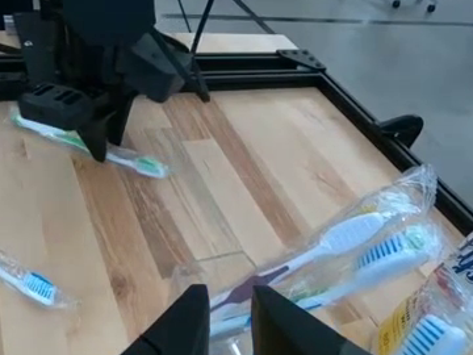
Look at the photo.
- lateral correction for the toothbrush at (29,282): Left
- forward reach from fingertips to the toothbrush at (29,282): 0.20 m
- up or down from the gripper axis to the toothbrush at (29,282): Down
